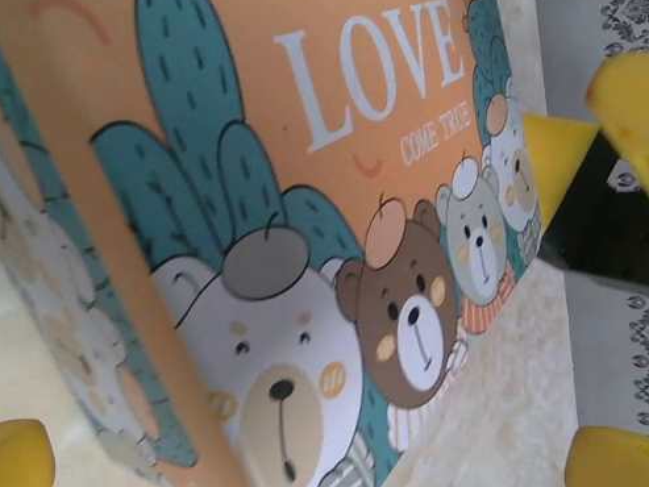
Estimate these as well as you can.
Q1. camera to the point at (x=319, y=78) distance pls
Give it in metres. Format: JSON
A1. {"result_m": 0.108}

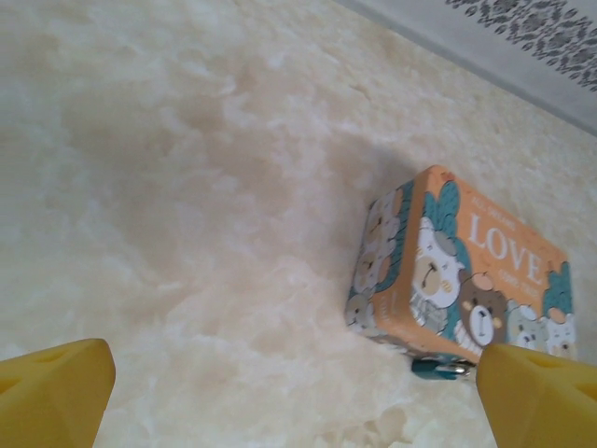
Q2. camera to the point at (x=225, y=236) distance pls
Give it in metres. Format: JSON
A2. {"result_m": 0.261}

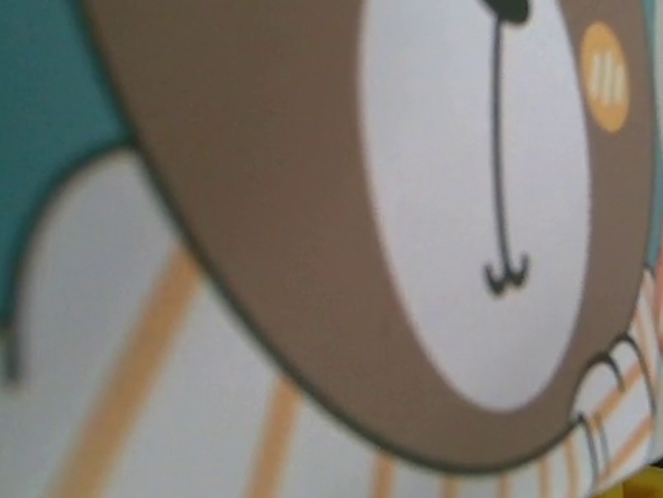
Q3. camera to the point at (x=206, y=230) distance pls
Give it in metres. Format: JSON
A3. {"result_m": 0.047}

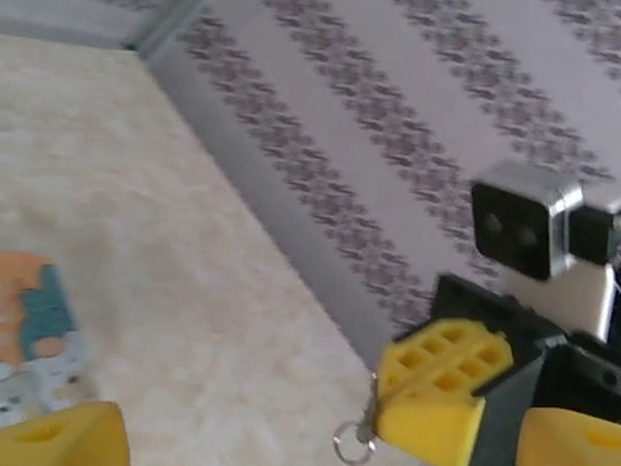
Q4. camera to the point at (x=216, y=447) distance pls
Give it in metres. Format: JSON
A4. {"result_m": 0.521}

